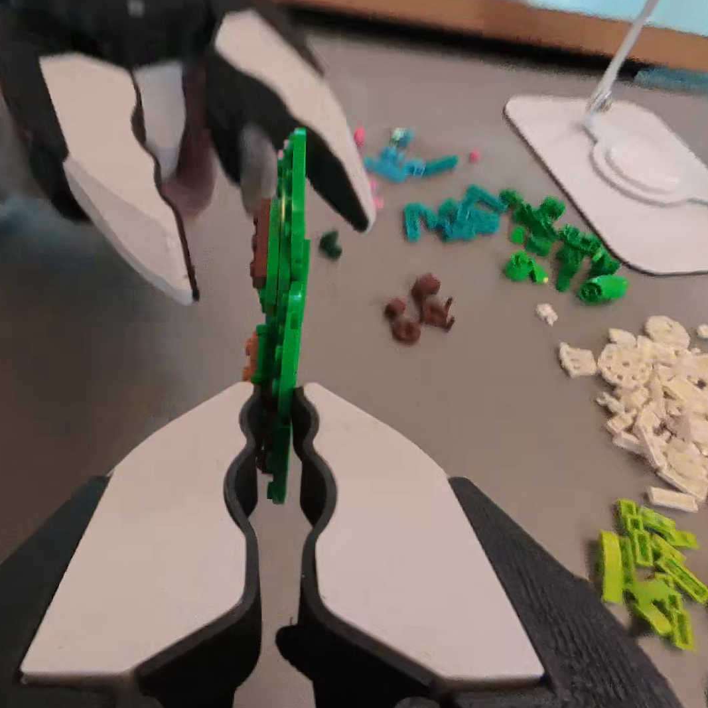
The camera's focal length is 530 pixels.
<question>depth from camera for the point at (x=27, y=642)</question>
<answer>It's about 58 mm away.</answer>
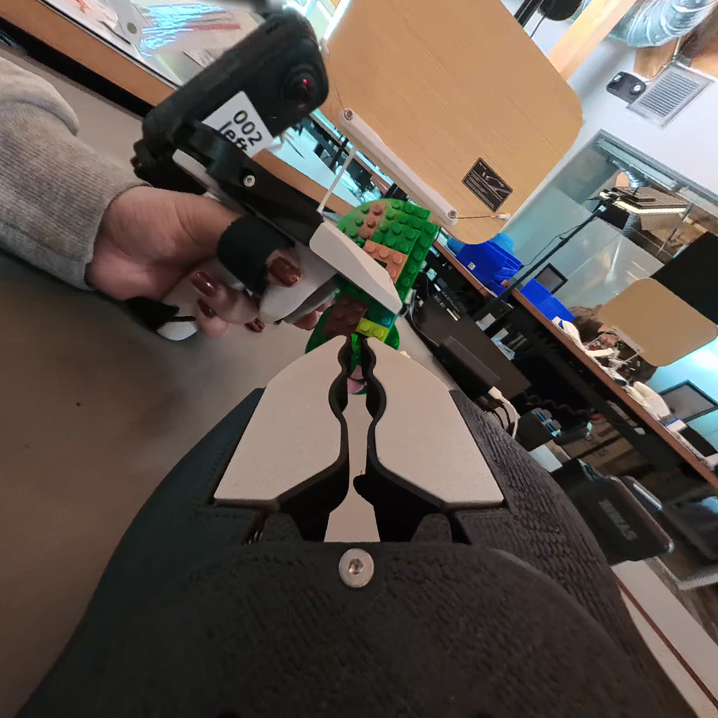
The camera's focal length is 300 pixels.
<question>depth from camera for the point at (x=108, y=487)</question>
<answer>It's about 125 mm away.</answer>
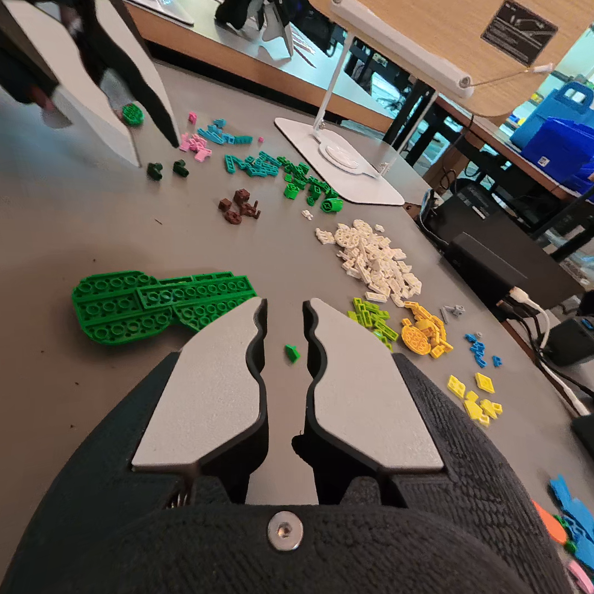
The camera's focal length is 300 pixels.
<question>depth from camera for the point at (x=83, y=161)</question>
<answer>It's about 266 mm away.</answer>
